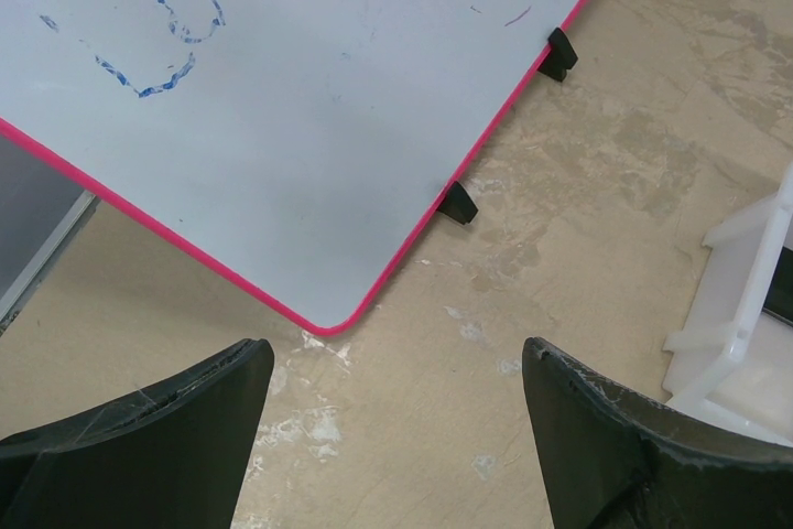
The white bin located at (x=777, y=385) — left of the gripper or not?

No.

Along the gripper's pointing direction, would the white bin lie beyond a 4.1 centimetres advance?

Yes.

